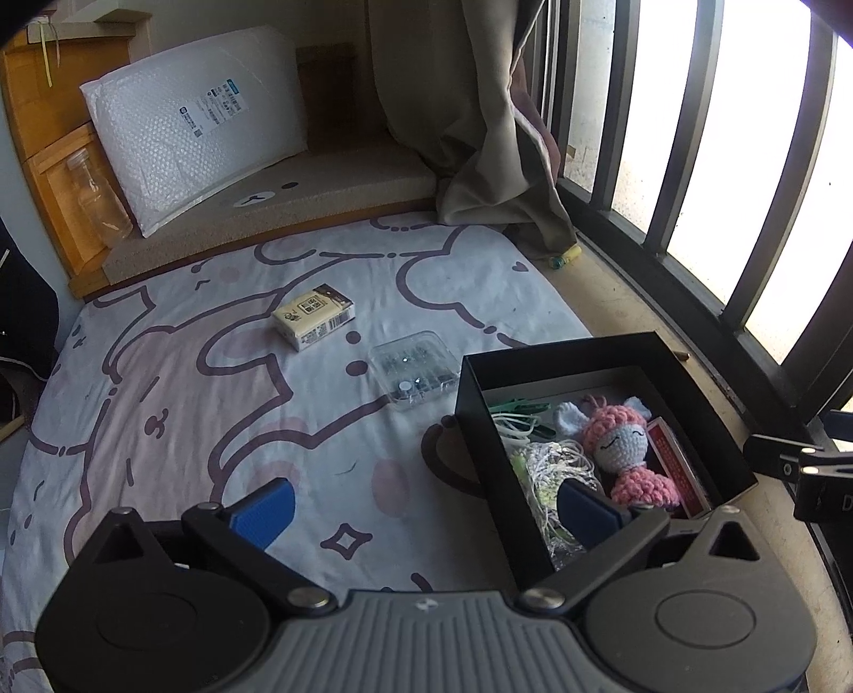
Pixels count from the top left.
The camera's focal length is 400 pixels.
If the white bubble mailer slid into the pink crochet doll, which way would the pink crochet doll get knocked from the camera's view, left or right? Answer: right
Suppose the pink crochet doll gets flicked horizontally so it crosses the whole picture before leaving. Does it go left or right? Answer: left
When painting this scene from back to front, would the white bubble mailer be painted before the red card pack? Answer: yes
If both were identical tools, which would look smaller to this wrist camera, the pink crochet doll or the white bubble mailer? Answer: the white bubble mailer
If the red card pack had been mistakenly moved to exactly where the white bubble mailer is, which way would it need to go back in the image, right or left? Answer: right
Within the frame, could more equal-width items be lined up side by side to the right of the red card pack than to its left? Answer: no
